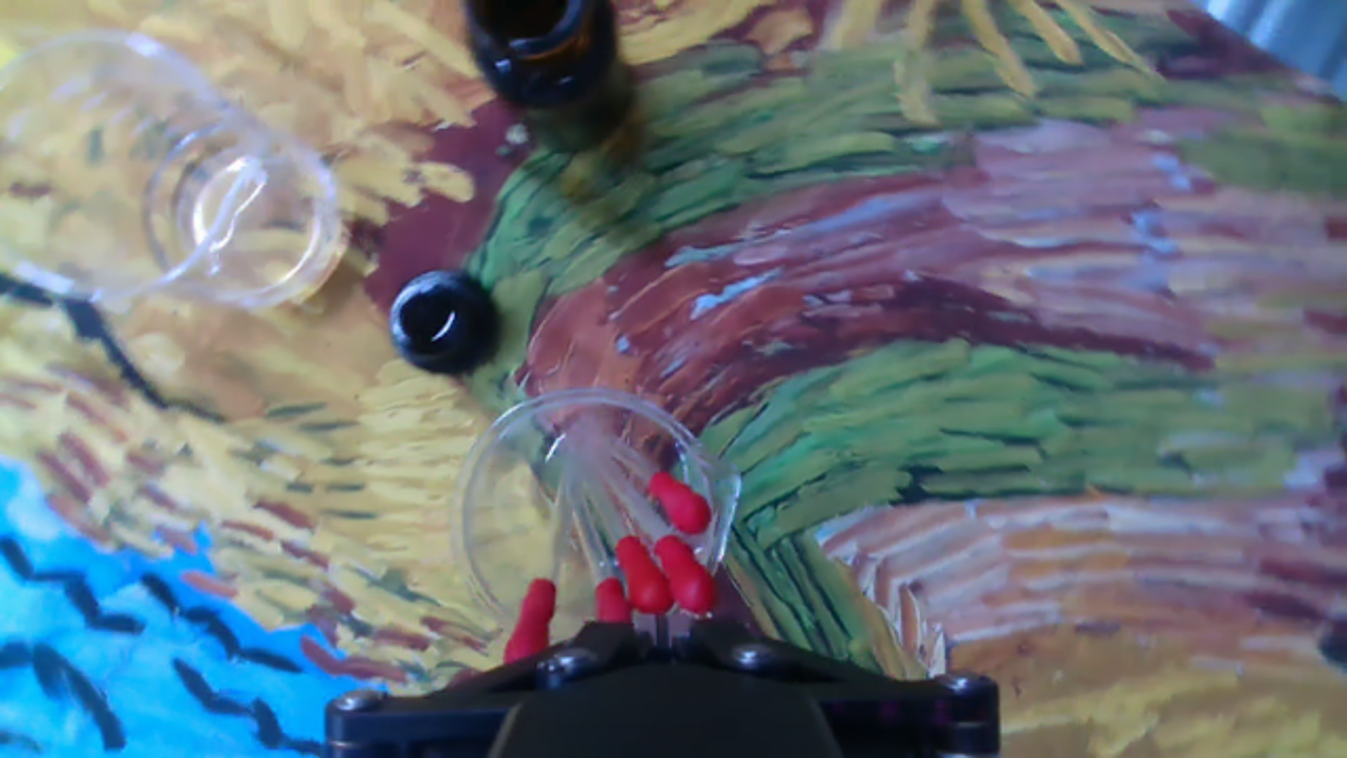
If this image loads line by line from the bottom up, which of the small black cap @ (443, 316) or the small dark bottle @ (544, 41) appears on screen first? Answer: the small black cap
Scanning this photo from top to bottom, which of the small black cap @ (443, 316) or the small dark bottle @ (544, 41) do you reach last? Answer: the small black cap
